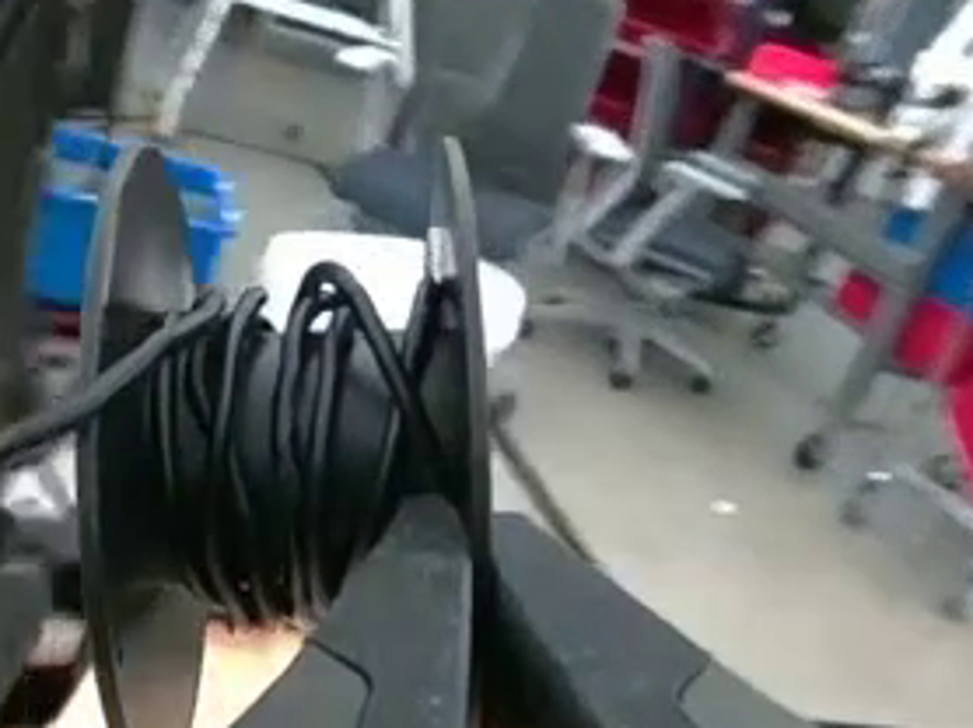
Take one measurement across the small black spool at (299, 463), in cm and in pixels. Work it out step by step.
Physical size: about 4.2 cm
Opposite edges: (77, 468), (487, 459)
Size in pixels = sqrt((487 - 77)^2 + (468 - 459)^2) = 410 px
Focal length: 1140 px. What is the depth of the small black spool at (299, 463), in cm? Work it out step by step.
Distance = focal length * physical size / size in pixels = 1140 * 4.2 / 410 = 11.7 cm
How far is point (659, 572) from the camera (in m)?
2.52
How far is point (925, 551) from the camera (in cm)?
306.5
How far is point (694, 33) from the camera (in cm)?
424.4
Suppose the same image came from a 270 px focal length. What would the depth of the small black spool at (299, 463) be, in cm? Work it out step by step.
Distance = focal length * physical size / size in pixels = 270 * 4.2 / 410 = 2.8 cm
